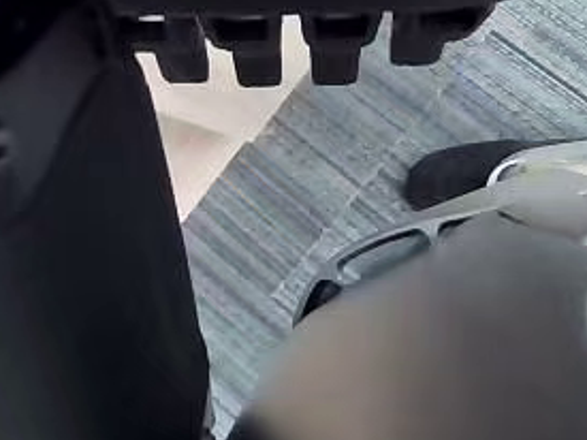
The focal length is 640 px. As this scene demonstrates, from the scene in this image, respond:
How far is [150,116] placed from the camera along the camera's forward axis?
73 millimetres

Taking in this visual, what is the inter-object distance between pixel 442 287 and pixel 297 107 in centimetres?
53.6

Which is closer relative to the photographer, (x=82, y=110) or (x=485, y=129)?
(x=82, y=110)

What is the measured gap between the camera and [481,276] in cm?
10.3

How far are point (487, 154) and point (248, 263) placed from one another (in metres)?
0.251

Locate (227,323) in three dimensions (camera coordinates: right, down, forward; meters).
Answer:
(-0.067, 0.105, 0.657)

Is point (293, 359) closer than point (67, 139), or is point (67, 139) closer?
point (67, 139)

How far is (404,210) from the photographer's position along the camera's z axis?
24.11 inches

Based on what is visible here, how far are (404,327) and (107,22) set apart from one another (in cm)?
6.1

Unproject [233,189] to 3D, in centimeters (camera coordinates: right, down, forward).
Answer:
(-6.0, -3.1, 64.6)

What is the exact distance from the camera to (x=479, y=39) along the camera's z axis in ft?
1.917

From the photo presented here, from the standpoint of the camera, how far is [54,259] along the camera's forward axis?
54 millimetres

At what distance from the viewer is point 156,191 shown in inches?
2.68

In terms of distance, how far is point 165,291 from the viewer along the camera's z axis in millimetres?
69

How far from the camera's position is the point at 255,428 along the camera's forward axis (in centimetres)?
9.0

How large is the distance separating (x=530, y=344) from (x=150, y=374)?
4.6 cm

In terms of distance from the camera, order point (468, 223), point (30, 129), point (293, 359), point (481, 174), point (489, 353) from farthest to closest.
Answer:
point (481, 174), point (468, 223), point (293, 359), point (489, 353), point (30, 129)

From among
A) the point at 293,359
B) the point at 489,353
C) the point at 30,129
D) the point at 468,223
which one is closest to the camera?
the point at 30,129

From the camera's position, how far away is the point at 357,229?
24.57 inches

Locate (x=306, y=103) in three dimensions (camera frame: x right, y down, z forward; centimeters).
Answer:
(1.3, -11.4, 62.5)

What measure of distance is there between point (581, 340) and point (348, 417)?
3.0cm

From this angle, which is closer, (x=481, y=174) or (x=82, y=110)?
(x=82, y=110)

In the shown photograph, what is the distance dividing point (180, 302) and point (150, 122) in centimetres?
2.1
